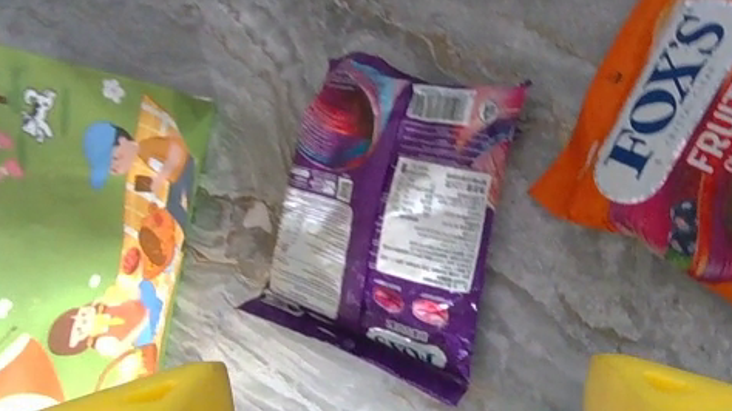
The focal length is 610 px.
Along the line the hand is pointing, how far ahead of the fingertips does the green packet near (51, 172) lie?
A. 19.0 cm
B. 9.0 cm
C. 4.3 cm
D. 40.1 cm
A
Distance from the jaw tips to the purple packet near (402, 156) along the approach axis?
A. 11.3 cm
B. 20.7 cm
C. 6.1 cm
D. 38.2 cm
B
What's the along-axis gap between the gripper tips and the orange packet near (731, 142)?
A. 6.6 cm
B. 4.3 cm
C. 10.0 cm
D. 15.3 cm
D
Is the orange packet near (731, 142) to your left, gripper-wise?
A. No
B. Yes
A
In this picture, the green packet near (51, 172) is left of the gripper or right?
A. right
B. left
B
